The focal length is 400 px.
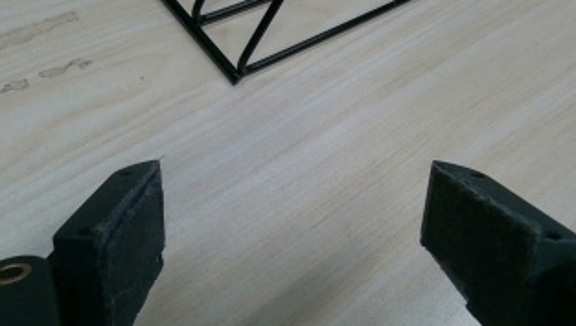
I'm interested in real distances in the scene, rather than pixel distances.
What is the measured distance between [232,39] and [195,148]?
5.7 centimetres

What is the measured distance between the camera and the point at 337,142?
0.158 meters

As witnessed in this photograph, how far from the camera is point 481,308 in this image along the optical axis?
3.19 inches

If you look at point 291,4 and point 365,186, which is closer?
point 365,186

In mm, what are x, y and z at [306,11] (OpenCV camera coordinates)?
(8, -72, 191)

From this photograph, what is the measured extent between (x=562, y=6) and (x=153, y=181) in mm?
257

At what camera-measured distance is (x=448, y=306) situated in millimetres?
134

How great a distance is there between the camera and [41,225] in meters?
0.119

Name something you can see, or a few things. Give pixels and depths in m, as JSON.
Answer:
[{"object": "pale woodgrain table", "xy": [328, 153], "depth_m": 0.154}]

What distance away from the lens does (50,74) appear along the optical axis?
145mm

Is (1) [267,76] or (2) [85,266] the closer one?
(2) [85,266]

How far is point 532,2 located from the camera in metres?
0.233

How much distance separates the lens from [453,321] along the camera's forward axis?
0.132m

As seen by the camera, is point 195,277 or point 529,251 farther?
point 195,277

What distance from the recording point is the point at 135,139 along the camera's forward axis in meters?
0.140

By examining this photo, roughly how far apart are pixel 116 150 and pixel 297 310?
81 millimetres

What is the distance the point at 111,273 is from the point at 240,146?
0.088 meters

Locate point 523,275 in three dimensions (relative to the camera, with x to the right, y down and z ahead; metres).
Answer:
(0.040, 0.019, 0.071)
